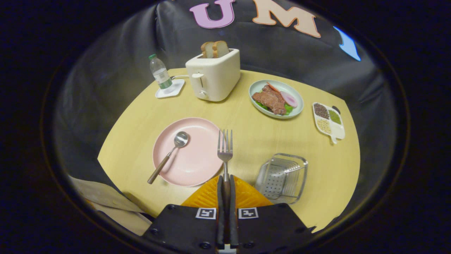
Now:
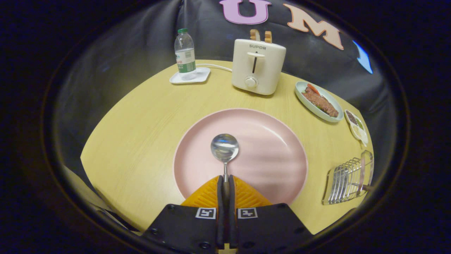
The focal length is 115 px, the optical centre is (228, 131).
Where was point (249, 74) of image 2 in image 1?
[200, 89]
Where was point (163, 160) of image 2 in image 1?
[152, 152]
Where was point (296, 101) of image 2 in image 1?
[248, 101]
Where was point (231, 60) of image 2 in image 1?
hidden
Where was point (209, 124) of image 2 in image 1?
[173, 129]
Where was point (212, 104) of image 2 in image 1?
[180, 113]
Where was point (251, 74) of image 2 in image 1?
[201, 89]
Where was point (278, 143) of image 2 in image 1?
[213, 140]
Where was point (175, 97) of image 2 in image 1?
[159, 109]
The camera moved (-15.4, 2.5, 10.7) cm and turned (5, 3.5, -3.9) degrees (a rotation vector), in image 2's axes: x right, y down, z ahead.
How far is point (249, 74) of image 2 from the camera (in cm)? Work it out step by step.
Same point in image 1: (200, 89)
Lens distortion: too large to triangulate
Depth by eye ~ 25.4 cm
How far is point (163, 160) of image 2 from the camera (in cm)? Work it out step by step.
Same point in image 1: (152, 152)
Lens distortion: too large to triangulate
Depth by eye ~ 18.5 cm
